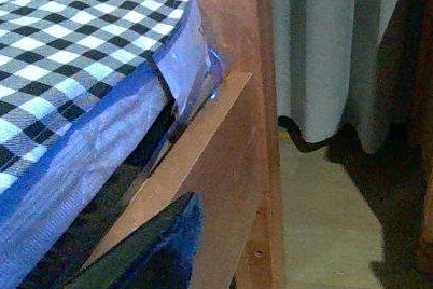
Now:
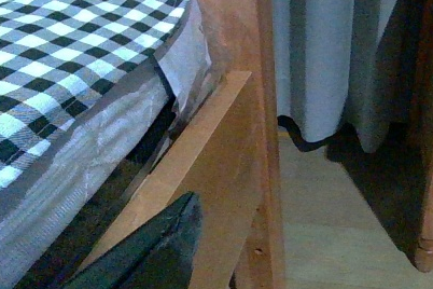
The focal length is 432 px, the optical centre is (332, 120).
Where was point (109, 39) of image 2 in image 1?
[107, 41]
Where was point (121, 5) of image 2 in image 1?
[119, 7]
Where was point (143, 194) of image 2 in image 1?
[142, 198]
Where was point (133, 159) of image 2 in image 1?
[131, 162]
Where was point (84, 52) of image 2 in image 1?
[81, 54]
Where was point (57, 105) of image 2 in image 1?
[54, 109]
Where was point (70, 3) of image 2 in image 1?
[67, 5]
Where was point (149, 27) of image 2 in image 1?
[147, 29]
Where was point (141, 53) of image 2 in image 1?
[140, 55]
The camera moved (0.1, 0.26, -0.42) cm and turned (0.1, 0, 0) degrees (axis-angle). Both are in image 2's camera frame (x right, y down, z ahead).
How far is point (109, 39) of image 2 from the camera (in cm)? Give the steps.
Match in image 1: (107, 41)
Lens distortion: small
Without the rotation = (107, 41) rotated by (-0.1, 0, 0) degrees = (107, 42)
Shift in y = 42 - 39 = 3 px, too small to triangulate
Estimated depth ≈ 26.8 cm
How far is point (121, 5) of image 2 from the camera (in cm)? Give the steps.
Match in image 1: (119, 7)
Lens distortion: small
Without the rotation = (119, 7) rotated by (-0.1, 0, 0) degrees = (119, 8)
Shift in y = 8 - 5 = 3 px, too small to triangulate
Estimated depth ≈ 30.3 cm
